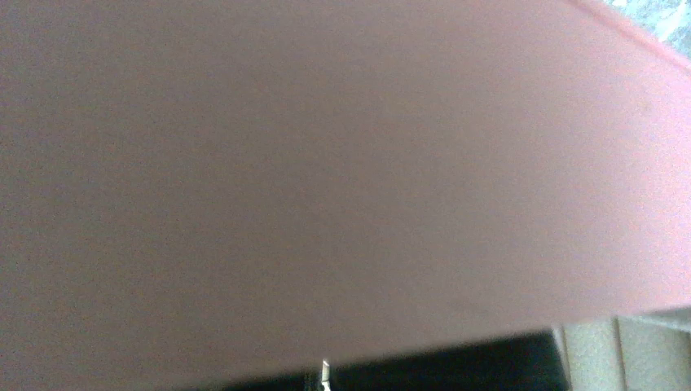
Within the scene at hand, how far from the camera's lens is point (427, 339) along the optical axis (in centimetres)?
3.1

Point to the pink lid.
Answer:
[325,163]

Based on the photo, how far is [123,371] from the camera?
0.083ft

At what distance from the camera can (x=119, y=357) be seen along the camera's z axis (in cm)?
2.6

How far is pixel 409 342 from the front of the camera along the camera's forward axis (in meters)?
0.031
